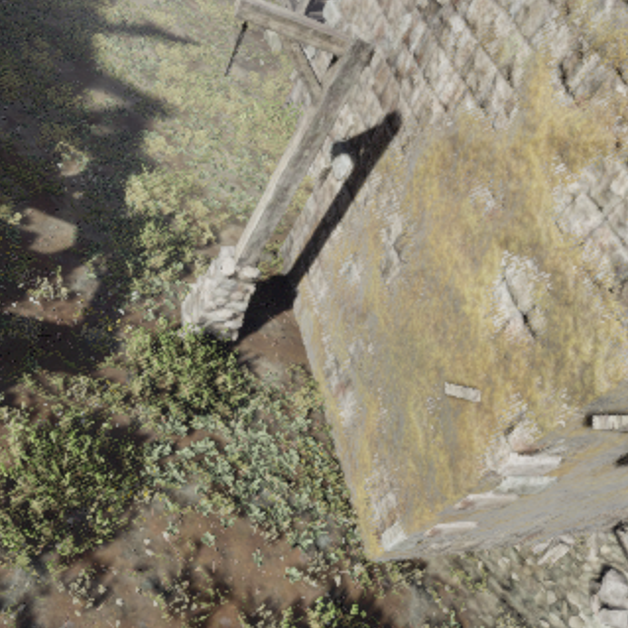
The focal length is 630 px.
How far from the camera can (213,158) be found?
1371cm

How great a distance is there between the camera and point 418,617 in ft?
26.8

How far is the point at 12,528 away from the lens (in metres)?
7.23

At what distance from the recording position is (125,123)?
13354mm

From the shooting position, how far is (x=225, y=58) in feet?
55.3

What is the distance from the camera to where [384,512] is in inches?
321

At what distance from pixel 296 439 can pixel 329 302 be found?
7.37ft

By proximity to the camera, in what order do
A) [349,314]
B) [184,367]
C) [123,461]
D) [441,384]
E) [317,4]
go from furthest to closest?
[317,4] → [349,314] → [184,367] → [123,461] → [441,384]

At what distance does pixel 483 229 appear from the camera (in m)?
7.16

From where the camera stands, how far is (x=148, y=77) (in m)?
14.8

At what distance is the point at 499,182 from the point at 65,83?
33.0ft

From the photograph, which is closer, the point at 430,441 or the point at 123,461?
the point at 430,441

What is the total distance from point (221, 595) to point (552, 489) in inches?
164

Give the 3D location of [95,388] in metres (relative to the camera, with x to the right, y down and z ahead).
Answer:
(-3.13, 1.08, 8.88)

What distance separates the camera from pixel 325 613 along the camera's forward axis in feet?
25.3

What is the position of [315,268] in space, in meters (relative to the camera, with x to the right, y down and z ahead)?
(0.02, -0.74, 10.57)

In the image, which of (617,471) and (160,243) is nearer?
(617,471)

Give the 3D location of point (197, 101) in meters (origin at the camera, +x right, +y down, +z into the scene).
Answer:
(-2.73, -4.92, 14.83)

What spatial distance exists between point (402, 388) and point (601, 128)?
3.76 metres

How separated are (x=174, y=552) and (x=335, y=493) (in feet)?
7.93

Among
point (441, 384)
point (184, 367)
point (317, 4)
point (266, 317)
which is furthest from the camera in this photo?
point (317, 4)

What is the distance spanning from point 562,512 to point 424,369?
2930 millimetres

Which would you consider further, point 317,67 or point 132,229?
point 317,67
